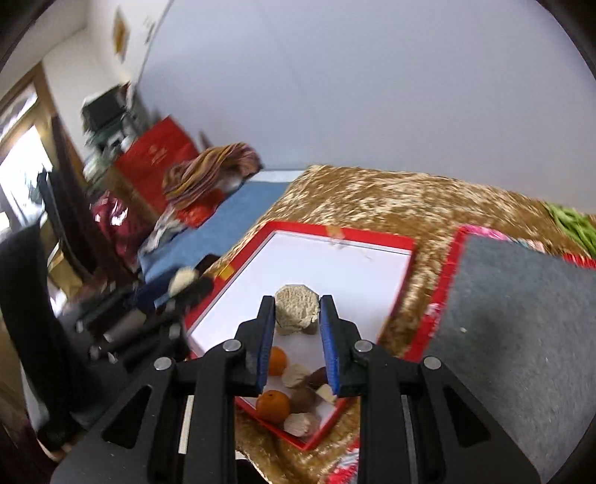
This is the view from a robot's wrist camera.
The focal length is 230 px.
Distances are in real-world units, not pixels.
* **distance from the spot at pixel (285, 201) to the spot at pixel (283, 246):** 14.4 centimeters
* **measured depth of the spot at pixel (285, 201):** 49.8 centimeters
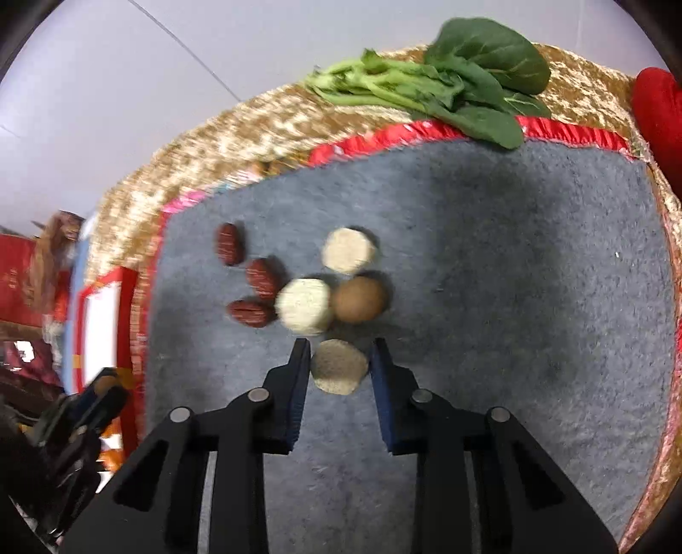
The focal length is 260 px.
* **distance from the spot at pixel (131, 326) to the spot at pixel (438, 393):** 29.0 centimeters
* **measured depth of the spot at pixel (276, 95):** 21.2 centimeters
